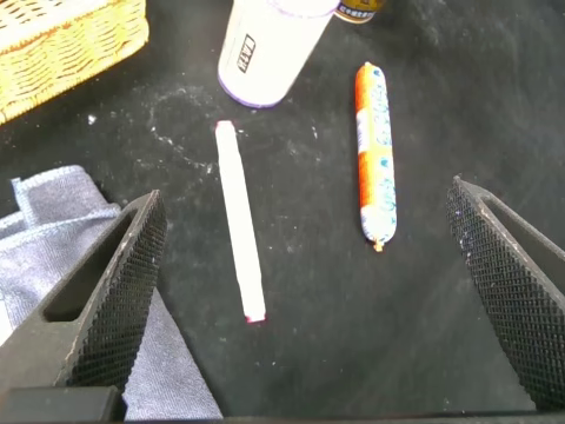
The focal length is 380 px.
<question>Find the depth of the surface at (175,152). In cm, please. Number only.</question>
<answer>29</answer>
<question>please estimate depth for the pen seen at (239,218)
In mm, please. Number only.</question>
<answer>278</answer>
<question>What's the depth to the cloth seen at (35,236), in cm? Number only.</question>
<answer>21</answer>
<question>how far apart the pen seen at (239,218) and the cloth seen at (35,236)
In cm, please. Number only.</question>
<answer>13</answer>
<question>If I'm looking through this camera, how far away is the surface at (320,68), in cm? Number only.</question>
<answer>36</answer>
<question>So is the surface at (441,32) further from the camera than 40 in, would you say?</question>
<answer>nope</answer>
